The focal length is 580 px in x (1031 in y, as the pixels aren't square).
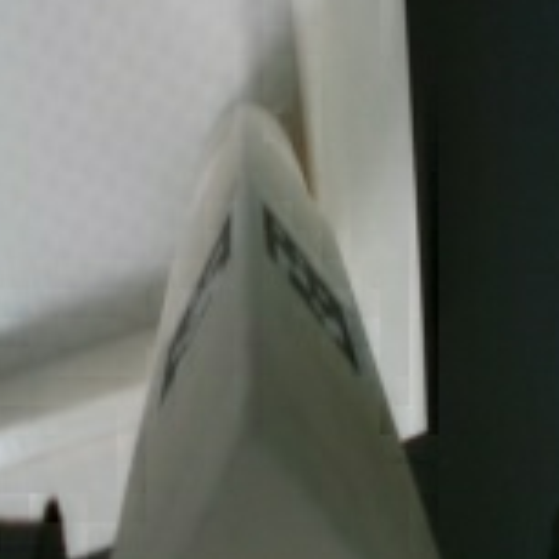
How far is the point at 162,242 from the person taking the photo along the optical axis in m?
0.182

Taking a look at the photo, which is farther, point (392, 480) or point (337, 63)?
point (337, 63)

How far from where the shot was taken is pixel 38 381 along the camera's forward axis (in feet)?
0.573

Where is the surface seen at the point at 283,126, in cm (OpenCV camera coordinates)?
(0.1, -2.6, 17.5)

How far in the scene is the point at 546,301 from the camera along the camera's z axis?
201 mm

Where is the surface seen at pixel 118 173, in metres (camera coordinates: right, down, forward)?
(-0.050, -0.018, 0.176)

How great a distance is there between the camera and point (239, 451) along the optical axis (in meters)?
0.051

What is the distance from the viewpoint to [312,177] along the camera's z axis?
0.163m

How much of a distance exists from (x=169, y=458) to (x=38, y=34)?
124mm

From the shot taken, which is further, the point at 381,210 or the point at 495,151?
the point at 495,151

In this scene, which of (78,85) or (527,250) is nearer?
(78,85)

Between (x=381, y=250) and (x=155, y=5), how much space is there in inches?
3.04

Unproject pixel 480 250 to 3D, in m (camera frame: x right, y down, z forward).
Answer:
(0.067, -0.006, 0.195)

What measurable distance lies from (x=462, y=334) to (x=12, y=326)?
0.148 m

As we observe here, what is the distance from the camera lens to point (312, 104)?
0.153 metres

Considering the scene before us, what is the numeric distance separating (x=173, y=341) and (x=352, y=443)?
41mm

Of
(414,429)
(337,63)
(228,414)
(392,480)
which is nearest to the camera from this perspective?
(228,414)

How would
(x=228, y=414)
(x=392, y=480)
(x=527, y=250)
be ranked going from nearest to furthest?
(x=228, y=414) < (x=392, y=480) < (x=527, y=250)

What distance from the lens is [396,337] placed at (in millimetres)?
168

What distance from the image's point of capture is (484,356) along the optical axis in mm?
202

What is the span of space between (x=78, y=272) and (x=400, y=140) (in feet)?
0.331

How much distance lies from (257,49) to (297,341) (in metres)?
0.107

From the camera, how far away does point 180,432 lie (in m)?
0.070
